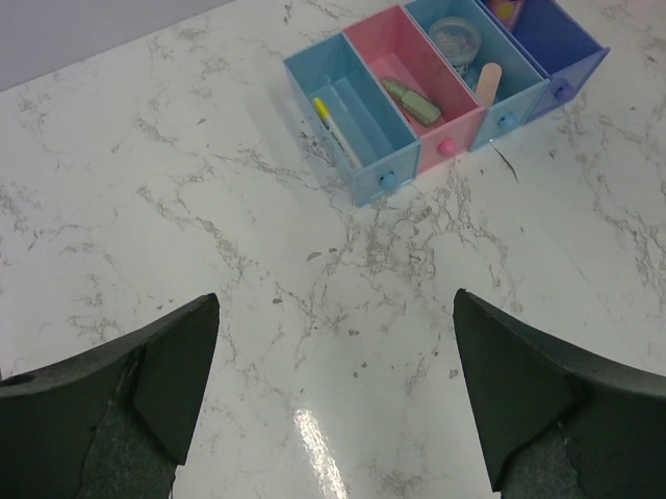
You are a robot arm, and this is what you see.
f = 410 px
Estimate the camera's range to pixel [403, 15].
449 mm.

Estimate the camera's range to pixel [39, 140].
508 mm.

Estimate the camera's range to pixel [540, 415].
84 mm.

Estimate the camera's range to pixel [237, 58].
532 mm.

Estimate the camera's range to pixel [356, 95].
497 mm.

Estimate the camera's range to pixel [605, 405].
64 mm.

